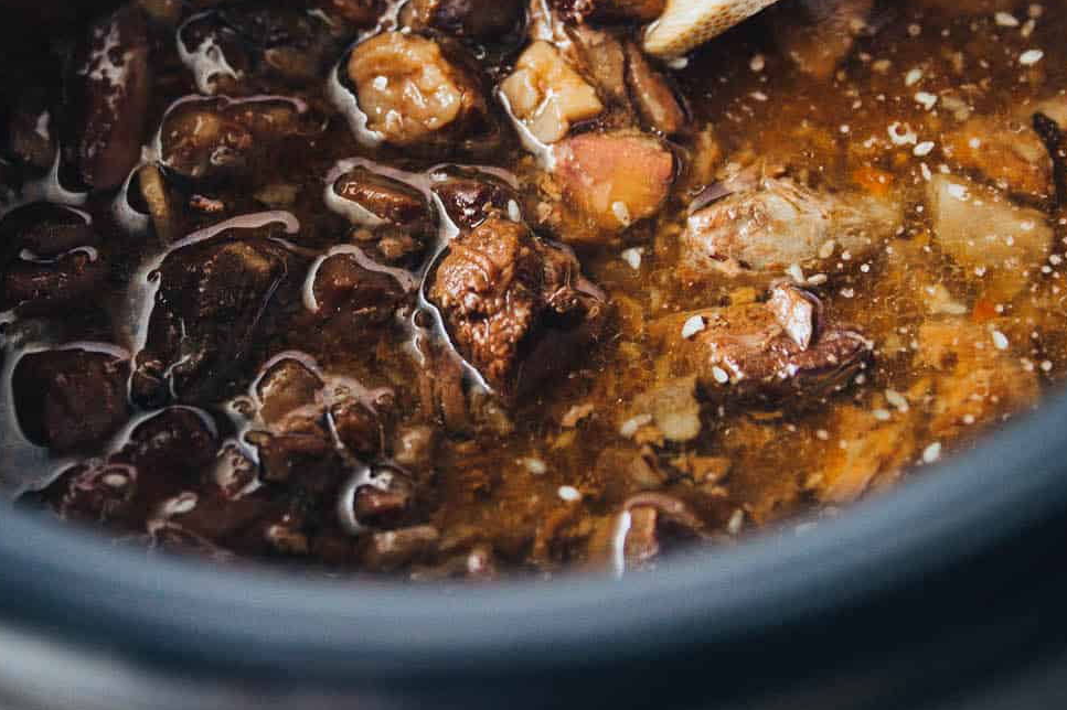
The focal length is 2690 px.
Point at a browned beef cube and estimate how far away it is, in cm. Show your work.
Position in the image: (514, 305)
Edges: (460, 237), (562, 365)
Span in pixels = √((562 - 460)² + (365 - 237)²) = 164 px
Real span ≈ 2.5 cm
Distance = focal length · real span / span in pixels = 2690 · 2.5 / 164 = 41.0 cm
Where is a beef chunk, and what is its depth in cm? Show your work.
Position in the image: (783, 223)
Edges: (686, 223), (896, 223)
Span in pixels = 896 - 686 = 210 px
Real span ≈ 3.3 cm
Distance = focal length · real span / span in pixels = 2690 · 3.3 / 210 = 42.3 cm
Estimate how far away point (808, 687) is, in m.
0.31
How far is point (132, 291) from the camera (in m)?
0.42
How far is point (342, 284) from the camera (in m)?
0.42
